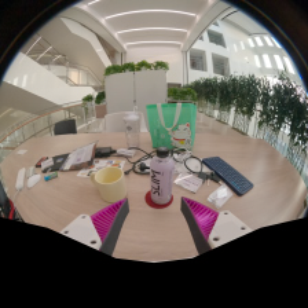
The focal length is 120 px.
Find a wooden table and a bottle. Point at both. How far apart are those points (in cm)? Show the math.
Wooden table: at (248, 206), depth: about 28.2 cm
Bottle: at (162, 175), depth: about 29.9 cm
Difference across the image: about 32.9 cm
Depth difference = 29.9 - 28.2 = 1.7 cm
Straight-line distance = sqrt(difference across the image^2 + depth difference^2) = sqrt(32.9^2 + 1.7^2) = 32.9 cm
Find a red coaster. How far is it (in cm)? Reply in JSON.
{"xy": [160, 205], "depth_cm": 34.1}
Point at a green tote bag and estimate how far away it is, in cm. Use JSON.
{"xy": [175, 121], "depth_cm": 59.7}
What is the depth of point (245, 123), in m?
2.235
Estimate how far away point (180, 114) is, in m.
0.583
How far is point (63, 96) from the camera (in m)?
2.884
